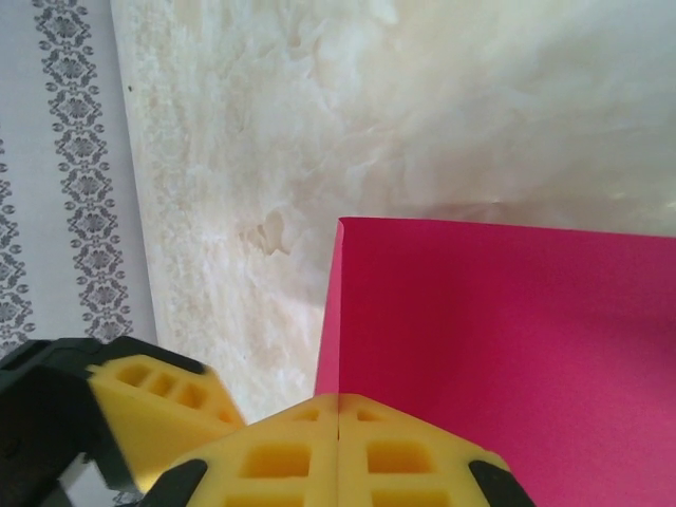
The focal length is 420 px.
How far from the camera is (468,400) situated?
0.389ft

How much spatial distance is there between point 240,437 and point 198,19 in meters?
0.344

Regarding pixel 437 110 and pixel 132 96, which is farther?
pixel 132 96

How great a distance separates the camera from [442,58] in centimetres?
13.3

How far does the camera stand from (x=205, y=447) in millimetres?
67

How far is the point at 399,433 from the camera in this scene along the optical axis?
7.1 cm

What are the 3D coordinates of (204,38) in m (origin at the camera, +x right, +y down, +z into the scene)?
(-0.102, -0.167, 0.313)

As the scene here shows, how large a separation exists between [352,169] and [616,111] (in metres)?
0.104

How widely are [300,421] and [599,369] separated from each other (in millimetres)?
74

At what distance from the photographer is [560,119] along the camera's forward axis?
105mm

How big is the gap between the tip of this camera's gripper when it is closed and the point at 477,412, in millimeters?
47

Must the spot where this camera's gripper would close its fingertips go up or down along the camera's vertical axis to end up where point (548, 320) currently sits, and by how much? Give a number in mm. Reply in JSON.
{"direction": "up", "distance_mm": 19}

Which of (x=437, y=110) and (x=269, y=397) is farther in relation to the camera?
(x=269, y=397)

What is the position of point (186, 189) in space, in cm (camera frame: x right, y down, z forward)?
(-15.2, -6.9, 41.5)

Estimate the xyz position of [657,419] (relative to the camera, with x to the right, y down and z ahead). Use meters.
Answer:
(0.071, 0.036, 0.092)

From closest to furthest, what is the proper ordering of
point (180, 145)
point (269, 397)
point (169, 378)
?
1. point (169, 378)
2. point (269, 397)
3. point (180, 145)

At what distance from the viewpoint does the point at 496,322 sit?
11.5 centimetres

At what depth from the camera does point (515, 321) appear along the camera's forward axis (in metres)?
0.112

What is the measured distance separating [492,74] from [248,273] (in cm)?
22.1

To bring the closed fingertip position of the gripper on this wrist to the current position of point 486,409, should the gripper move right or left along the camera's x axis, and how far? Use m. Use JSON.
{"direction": "right", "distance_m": 0.041}

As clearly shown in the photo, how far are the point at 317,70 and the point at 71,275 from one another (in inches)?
24.19

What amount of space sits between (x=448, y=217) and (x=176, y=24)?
0.350 m

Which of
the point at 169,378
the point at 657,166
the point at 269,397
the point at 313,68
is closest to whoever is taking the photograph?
the point at 657,166

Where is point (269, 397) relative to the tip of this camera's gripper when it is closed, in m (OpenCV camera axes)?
(-0.050, 0.066, 0.206)

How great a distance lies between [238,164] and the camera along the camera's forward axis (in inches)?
11.40

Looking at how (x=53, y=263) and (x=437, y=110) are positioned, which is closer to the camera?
(x=437, y=110)

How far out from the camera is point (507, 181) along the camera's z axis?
119 mm
